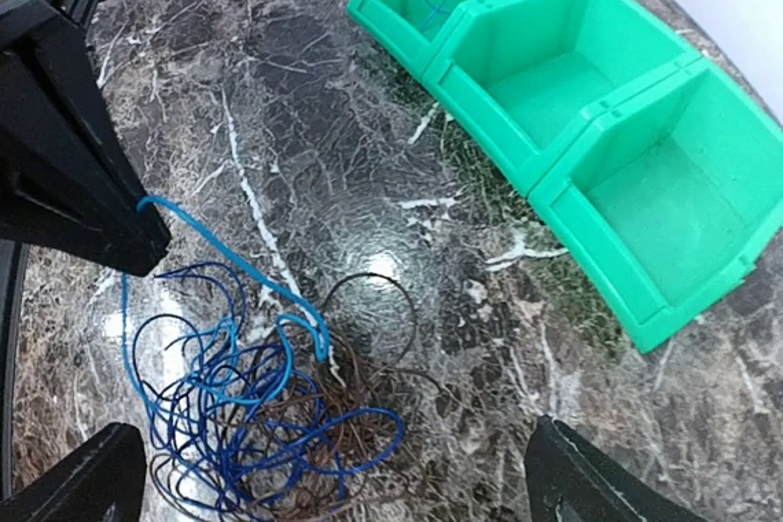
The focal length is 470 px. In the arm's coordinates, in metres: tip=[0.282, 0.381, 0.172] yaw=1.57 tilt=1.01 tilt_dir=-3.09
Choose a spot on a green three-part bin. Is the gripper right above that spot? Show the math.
Green three-part bin: at (638, 150)
Spot straight below the gripper: (362, 472)
Error right in the image ≈ 0.212 m
Error up in the image ≈ 0.192 m
Image right, in the arm's axes = (cos(yaw), sin(yaw)) = (cos(1.57), sin(1.57)) = (0.001, 1.000)
Image up, in the arm's axes = (-sin(yaw), cos(yaw)) = (-1.000, 0.001)
Move = error right · image right + error up · image up = 0.212 · (0.001, 1.000) + 0.192 · (-1.000, 0.001) = (-0.192, 0.212) m
New position = tip + move = (0.282, 0.381) + (-0.192, 0.212) = (0.090, 0.593) m
Distance to move = √((-0.192)² + 0.212²) = 0.286 m
Lined up (within 0.02 m)? 0.286 ≥ 0.02, so no
